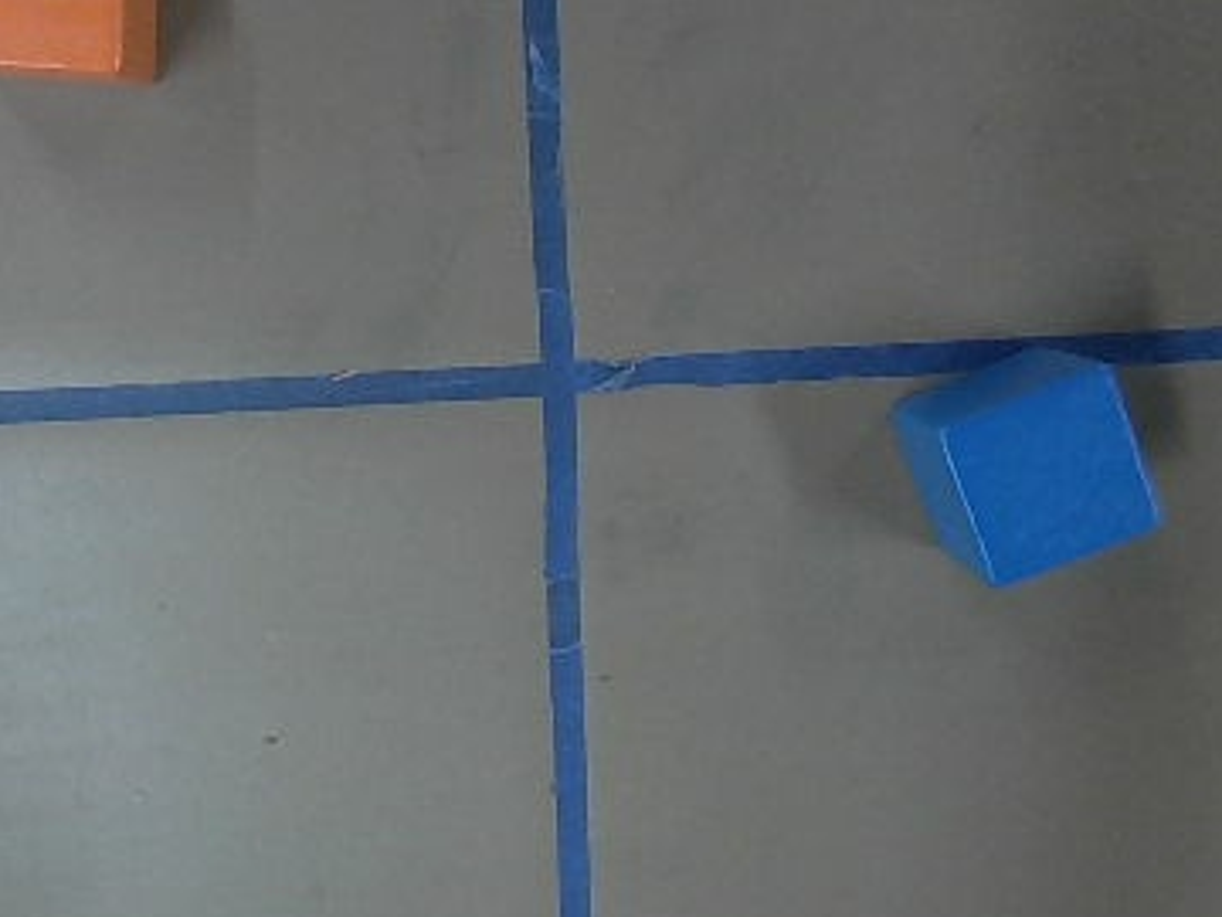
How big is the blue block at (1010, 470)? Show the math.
True span ≈ 5.7 cm
Edges: (929, 501), (1132, 425)
Apparent span = √((1132 - 929)² + (501 - 425)²) = 217 px
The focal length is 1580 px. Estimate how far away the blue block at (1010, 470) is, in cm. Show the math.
Distance from the camera = focal length × true span / apparent span = 1580 × 5.7 / 217 = 41.5 cm
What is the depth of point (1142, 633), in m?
0.483
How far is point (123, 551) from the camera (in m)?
0.483
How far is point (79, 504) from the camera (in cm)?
48.1
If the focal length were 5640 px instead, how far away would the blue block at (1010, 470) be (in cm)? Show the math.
Distance from the camera = focal length × true span / apparent span = 5640 × 5.7 / 217 = 148.1 cm
